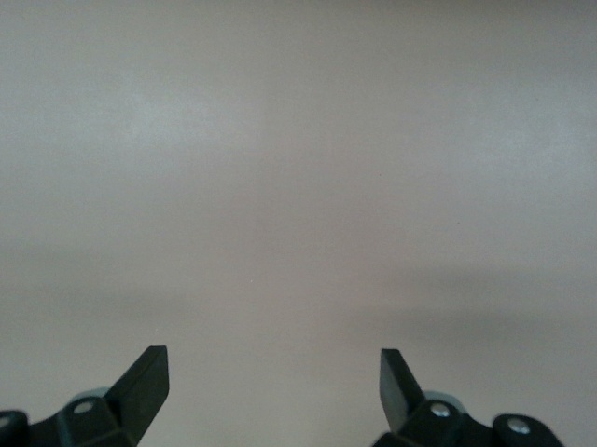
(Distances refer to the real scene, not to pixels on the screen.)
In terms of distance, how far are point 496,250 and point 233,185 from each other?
39.0 cm

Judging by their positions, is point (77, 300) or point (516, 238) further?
point (77, 300)

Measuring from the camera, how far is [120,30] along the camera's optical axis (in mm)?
497

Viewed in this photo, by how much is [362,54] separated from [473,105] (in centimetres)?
16.7

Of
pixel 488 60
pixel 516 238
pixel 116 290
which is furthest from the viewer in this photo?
pixel 116 290

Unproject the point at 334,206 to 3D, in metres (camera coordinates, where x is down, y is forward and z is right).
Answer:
(-0.027, 0.518, 0.048)

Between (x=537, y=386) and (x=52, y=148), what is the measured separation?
80.6cm

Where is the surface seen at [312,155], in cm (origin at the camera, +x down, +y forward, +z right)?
(-9.7, 50.9, 1.7)

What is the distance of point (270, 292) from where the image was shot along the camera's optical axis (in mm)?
540

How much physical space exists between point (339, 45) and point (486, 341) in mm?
478

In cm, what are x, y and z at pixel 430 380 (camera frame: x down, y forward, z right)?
(23.8, 54.7, 19.8)

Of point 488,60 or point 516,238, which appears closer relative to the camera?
point 488,60

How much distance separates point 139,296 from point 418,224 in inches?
16.97

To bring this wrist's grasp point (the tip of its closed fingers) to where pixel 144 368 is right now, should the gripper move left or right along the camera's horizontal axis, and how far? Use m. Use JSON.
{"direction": "left", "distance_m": 0.045}

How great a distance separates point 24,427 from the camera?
10.2 cm

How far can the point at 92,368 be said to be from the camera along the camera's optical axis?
22.47 inches

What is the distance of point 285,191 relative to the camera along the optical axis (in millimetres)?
518

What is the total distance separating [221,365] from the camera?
22.06 inches

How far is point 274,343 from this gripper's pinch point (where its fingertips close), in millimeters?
407

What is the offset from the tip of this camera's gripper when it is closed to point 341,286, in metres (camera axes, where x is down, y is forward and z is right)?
(0.031, 0.370, 0.071)

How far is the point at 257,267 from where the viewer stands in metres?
0.535

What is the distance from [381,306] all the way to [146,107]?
1.464ft

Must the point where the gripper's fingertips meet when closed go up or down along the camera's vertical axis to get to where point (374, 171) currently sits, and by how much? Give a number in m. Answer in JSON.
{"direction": "up", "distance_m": 0.135}

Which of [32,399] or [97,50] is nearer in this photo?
[97,50]

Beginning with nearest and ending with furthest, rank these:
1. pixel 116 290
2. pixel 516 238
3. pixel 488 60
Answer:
pixel 488 60 → pixel 516 238 → pixel 116 290

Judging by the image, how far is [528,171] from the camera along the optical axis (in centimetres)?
49.9

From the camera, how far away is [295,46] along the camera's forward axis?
0.490m
